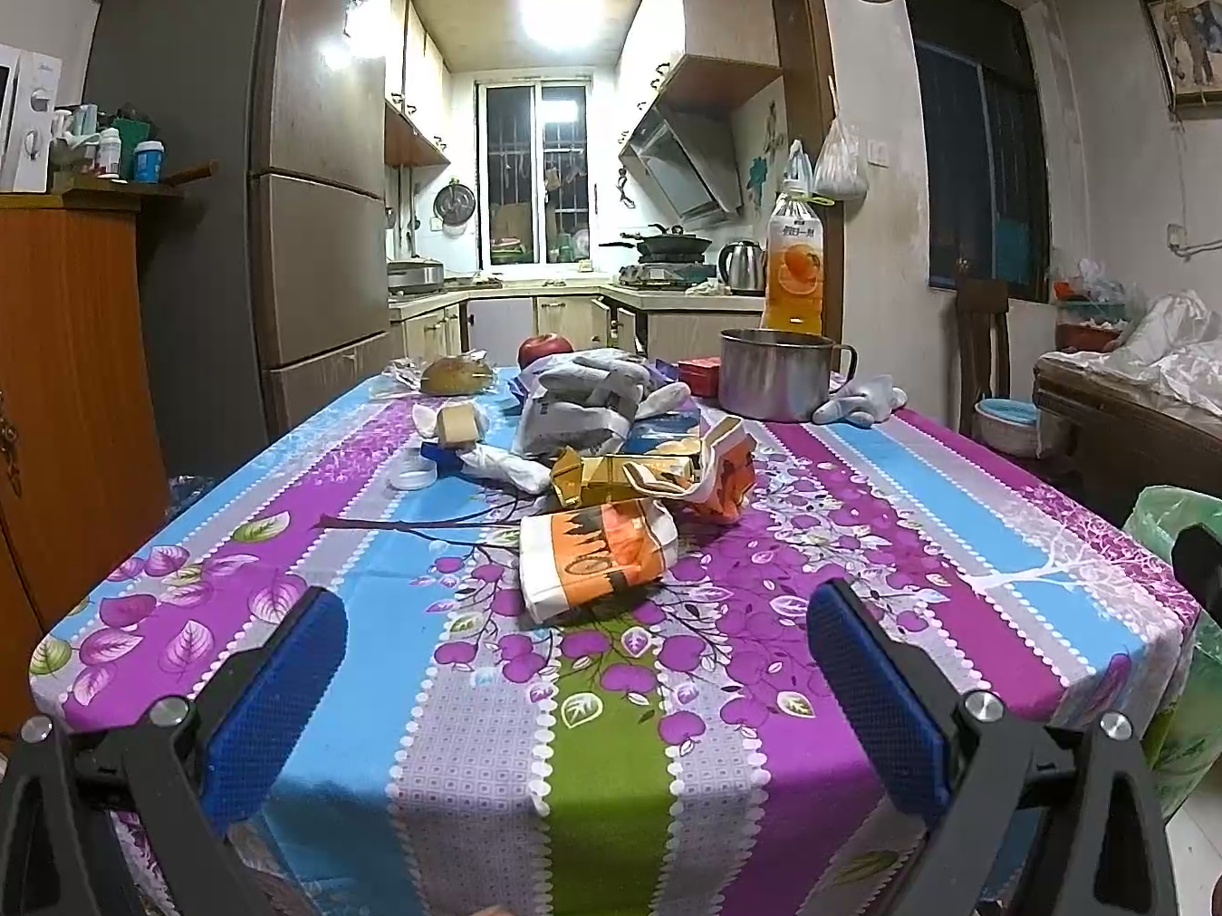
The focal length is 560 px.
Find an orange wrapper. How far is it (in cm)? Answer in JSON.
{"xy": [576, 557], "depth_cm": 28.6}
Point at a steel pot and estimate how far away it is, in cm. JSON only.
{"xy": [773, 373], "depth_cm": 58.6}
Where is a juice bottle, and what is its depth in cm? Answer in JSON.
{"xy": [793, 230], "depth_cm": 70.4}
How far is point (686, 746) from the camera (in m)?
0.187
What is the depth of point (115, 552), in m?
0.681
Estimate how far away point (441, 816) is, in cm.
16.1
